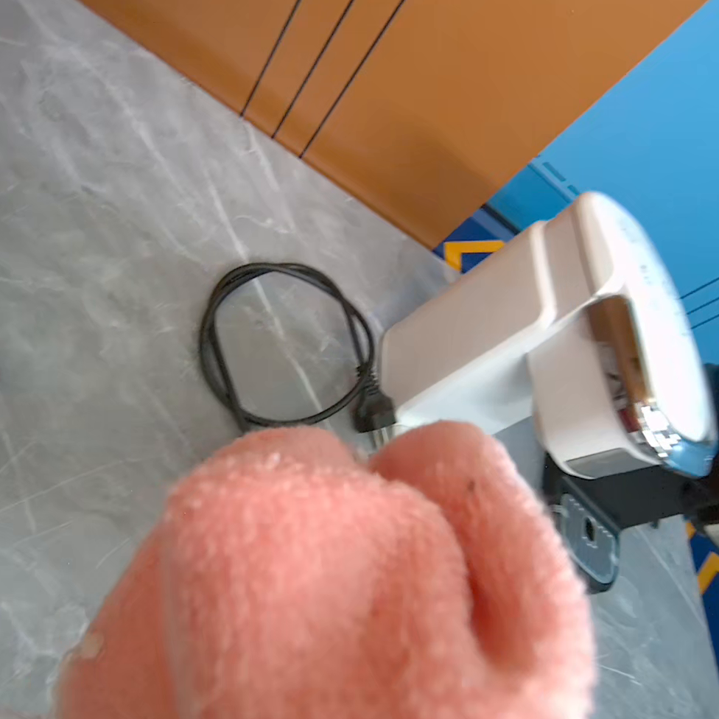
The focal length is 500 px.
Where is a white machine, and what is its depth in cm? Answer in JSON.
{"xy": [560, 339], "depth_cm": 34.7}
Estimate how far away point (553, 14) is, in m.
0.432
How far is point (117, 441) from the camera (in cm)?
32.3
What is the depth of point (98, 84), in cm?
41.5
